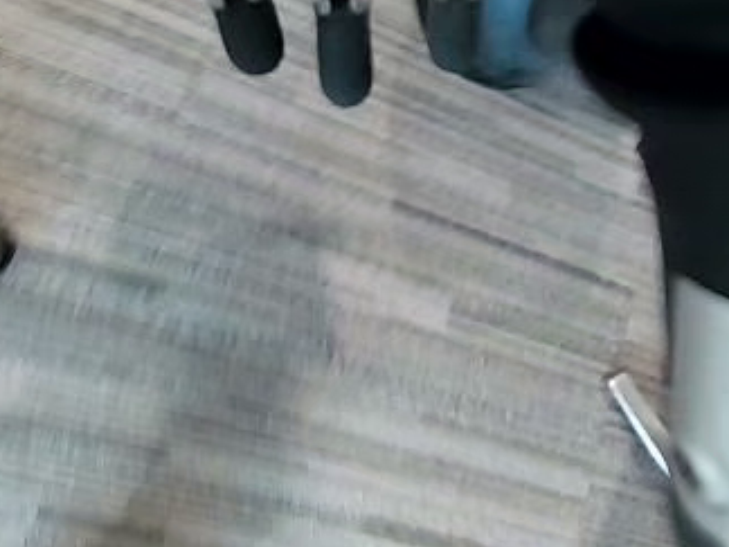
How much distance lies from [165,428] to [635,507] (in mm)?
445

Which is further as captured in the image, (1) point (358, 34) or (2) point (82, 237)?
(2) point (82, 237)

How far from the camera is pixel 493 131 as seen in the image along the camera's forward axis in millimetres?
634

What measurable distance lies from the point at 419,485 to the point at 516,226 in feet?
0.81

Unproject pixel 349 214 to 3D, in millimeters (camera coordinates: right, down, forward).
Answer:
(-12, -52, 589)

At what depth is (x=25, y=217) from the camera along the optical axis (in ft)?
1.69

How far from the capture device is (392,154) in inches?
23.70

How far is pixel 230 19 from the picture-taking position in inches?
6.00

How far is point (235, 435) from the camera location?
55.8cm

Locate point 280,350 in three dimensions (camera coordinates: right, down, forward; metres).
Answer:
(-0.068, 0.061, 0.569)

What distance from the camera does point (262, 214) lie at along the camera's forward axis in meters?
0.57

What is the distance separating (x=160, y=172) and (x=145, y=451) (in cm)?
21.4

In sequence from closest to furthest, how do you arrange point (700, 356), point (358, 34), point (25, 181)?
point (700, 356) < point (358, 34) < point (25, 181)

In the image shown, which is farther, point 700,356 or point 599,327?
point 599,327

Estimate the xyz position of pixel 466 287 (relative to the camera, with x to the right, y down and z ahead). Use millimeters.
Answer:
(95, 12, 620)

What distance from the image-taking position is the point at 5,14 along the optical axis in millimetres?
515

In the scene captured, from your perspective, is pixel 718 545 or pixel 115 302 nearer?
pixel 718 545

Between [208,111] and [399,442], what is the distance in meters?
0.32

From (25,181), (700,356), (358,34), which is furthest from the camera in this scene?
(25,181)

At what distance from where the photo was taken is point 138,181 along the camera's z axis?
539 millimetres

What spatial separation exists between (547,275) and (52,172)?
436 mm

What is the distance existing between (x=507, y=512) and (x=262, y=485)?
22.4 cm

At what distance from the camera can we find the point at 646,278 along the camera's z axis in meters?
0.68
